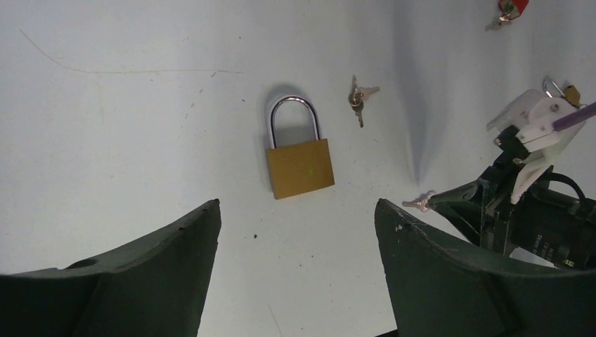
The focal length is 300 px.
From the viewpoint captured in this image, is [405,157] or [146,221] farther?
[405,157]

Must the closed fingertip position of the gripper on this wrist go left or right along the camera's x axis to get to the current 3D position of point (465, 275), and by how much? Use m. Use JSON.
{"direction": "right", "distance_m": 0.039}

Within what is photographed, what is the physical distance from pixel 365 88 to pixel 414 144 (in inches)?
3.88

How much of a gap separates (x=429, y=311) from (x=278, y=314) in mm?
264

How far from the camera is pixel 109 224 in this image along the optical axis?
0.25 metres

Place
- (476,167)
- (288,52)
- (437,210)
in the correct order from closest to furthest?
(288,52) < (437,210) < (476,167)

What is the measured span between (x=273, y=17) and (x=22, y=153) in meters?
0.24

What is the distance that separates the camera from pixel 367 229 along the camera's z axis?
35.8 cm

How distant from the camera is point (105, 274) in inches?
2.42

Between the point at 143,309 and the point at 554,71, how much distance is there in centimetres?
65.0

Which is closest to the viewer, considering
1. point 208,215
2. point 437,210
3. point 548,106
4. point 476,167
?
point 208,215

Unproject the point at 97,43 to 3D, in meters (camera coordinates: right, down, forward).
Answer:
(-0.163, -0.101, 0.241)

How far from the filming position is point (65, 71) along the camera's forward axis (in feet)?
0.77

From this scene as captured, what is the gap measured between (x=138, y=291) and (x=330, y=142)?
27.4 centimetres

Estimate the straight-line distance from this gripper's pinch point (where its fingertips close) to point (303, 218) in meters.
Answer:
0.18

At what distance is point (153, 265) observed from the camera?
0.08m

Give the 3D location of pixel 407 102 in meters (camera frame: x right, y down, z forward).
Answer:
(0.132, -0.081, 0.371)

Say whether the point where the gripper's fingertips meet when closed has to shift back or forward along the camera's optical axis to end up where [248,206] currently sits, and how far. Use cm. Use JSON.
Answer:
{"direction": "forward", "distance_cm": 14.9}

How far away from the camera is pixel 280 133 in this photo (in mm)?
307

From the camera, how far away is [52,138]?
0.23 m

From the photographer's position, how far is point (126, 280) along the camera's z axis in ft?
0.22

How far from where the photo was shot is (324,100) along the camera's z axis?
325 mm

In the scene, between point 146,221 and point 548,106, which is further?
point 146,221

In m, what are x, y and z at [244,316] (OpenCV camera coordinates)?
(-0.056, 0.150, 0.304)

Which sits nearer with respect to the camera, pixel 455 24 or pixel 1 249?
pixel 1 249

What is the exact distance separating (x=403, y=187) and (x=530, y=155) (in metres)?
0.17

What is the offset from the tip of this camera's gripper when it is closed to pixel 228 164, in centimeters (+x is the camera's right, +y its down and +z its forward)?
(-6.7, -2.3, 13.9)
